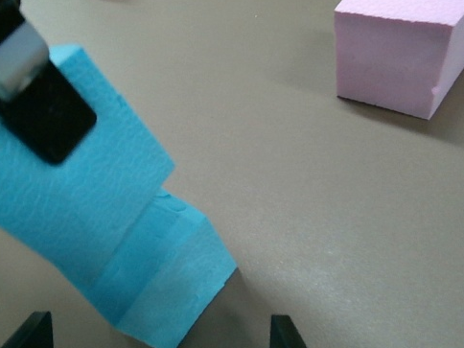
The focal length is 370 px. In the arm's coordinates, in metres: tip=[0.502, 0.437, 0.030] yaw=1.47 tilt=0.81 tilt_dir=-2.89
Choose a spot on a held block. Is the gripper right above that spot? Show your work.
Held block: pixel (44, 181)
Spot straight below the gripper: (196, 343)
Offset right in the image: about -0.004 m
Offset up in the image: about 0.021 m
Image right, in the arm's axes = (cos(yaw), sin(yaw)) = (cos(1.47), sin(1.47)) = (0.101, 0.995)
Image up, in the arm's axes = (-sin(yaw), cos(yaw)) = (-0.995, 0.101)
Move = offset right * image right + offset up * image up = -0.004 * (0.101, 0.995) + 0.021 * (-0.995, 0.101) = (-0.021, -0.002) m
Target = tip + move = (0.502, 0.437) + (-0.021, -0.002) = (0.481, 0.435) m
Length of the move = sqrt((-0.021)^2 + (-0.002)^2) = 0.021 m
Lined up (within 0.02 m)? 0.021 >= 0.02, so no
